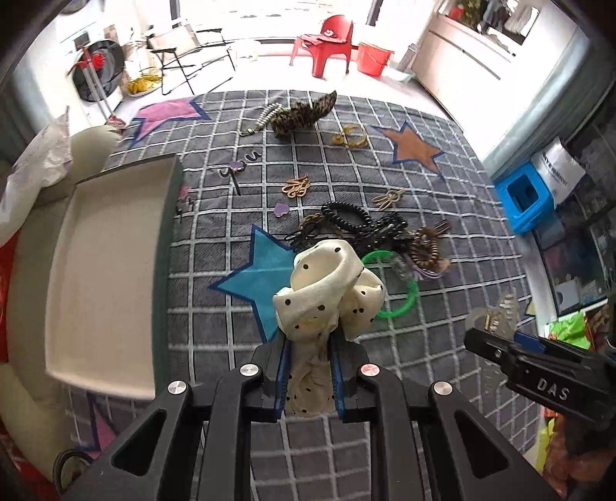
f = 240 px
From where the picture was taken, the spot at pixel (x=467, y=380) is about 9.2 inches away.
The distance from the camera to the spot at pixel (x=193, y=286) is 9.3 inches.
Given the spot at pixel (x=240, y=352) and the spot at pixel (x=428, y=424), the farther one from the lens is the spot at pixel (x=240, y=352).
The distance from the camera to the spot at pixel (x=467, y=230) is 12.5 inches.
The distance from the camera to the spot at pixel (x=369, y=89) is 57.7 inches.
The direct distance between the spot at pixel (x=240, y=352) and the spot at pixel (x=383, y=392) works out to 7.3 inches.
